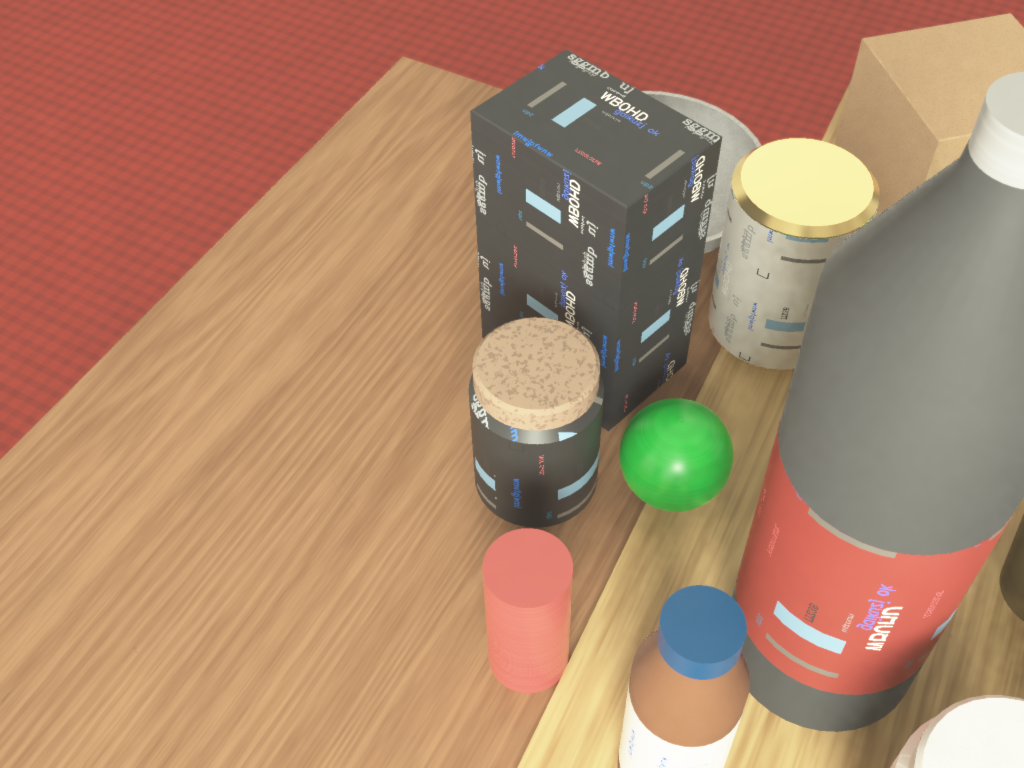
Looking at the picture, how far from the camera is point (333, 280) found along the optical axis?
70.4 centimetres

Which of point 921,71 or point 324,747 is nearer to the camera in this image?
point 324,747

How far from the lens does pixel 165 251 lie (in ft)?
6.711

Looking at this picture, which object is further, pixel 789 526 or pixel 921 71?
pixel 921 71

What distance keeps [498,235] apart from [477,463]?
11.7 cm

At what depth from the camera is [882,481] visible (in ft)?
1.230

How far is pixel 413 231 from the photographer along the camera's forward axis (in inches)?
28.73

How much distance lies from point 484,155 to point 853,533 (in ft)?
0.856

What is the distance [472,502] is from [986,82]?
0.387m

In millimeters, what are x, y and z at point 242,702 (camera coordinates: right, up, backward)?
(-124, -147, -536)

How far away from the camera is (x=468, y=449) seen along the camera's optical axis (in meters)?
0.624

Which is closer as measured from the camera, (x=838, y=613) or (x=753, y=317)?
(x=838, y=613)

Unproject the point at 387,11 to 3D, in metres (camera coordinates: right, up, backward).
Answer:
(-0.267, 0.799, -2.492)

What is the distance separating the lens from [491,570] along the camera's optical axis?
483 mm

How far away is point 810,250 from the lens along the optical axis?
573 millimetres

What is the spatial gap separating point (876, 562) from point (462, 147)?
0.462 m

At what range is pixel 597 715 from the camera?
1.728 ft
